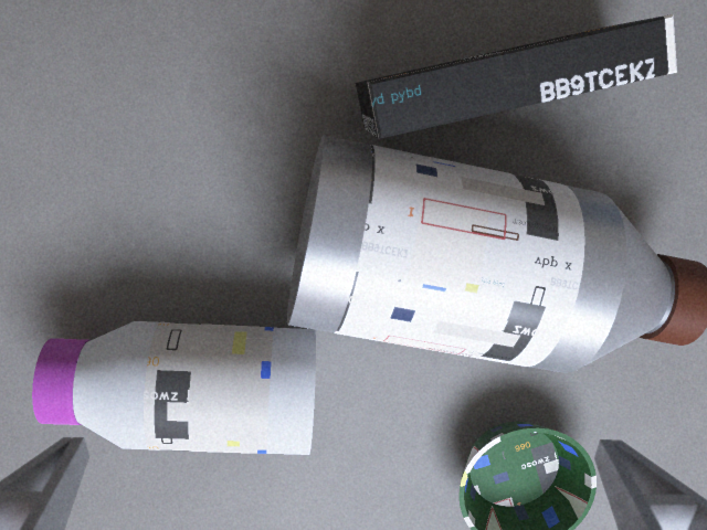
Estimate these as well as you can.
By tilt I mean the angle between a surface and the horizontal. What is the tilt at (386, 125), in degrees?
approximately 1 degree
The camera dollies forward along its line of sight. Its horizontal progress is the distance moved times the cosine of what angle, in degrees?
approximately 74 degrees
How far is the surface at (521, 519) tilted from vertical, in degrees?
approximately 22 degrees
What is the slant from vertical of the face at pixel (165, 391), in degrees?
approximately 69 degrees
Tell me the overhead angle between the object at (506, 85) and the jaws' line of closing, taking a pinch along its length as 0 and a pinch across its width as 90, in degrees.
approximately 12 degrees
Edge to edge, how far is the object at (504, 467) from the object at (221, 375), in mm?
approximately 62mm
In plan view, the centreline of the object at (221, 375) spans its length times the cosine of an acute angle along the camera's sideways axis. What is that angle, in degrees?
approximately 4 degrees
